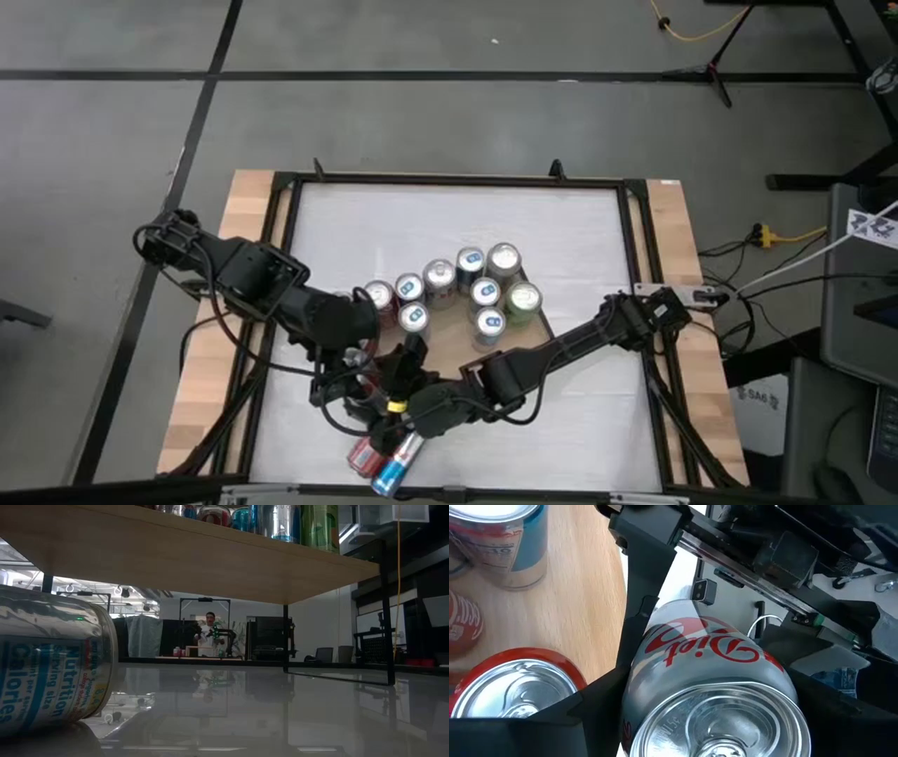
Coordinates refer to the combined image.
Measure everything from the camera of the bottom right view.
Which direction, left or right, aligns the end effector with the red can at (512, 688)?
left
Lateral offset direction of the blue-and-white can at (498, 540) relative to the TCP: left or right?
left
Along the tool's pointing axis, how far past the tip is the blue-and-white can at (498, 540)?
approx. 0.8 in
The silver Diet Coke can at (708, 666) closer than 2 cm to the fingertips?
no
